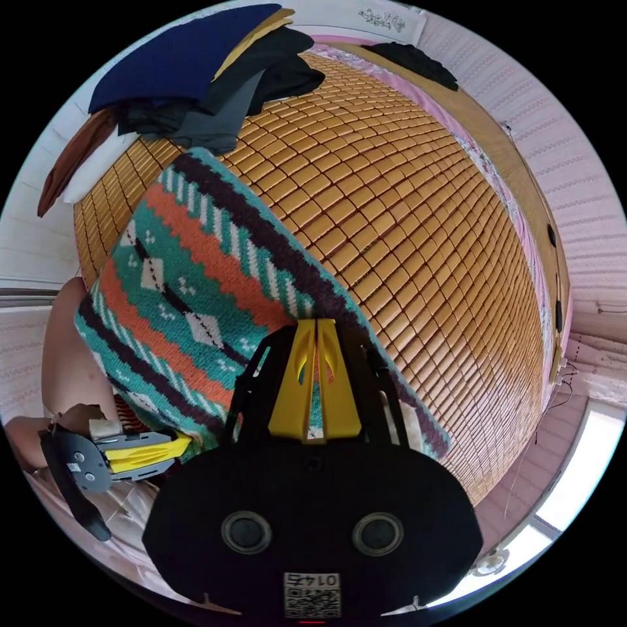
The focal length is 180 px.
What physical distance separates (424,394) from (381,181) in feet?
1.054

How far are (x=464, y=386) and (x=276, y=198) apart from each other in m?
0.417

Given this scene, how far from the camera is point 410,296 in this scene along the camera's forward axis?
8.82 inches

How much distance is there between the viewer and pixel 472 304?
24.6 cm

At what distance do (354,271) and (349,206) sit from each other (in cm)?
8.7

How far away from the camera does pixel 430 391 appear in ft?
0.782

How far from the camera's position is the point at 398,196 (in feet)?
0.709

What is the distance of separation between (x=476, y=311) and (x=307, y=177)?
34.3 centimetres

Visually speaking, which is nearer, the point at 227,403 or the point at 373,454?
the point at 373,454

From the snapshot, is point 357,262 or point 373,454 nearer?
point 373,454

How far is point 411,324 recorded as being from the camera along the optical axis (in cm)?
22.7

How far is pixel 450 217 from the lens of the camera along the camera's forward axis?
0.233 meters

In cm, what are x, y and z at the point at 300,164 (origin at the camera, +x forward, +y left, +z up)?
(19.4, 2.1, 20.7)

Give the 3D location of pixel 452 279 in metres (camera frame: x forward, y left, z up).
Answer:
(0.237, -0.217, 0.063)

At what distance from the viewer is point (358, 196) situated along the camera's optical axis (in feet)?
0.681

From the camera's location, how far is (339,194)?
0.204 metres

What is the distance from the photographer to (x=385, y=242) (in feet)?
0.708

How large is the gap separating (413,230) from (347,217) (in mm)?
99

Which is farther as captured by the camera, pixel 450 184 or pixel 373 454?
pixel 450 184

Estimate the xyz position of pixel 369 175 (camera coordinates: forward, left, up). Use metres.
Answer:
(0.208, -0.077, 0.205)

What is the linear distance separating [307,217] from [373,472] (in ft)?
0.757
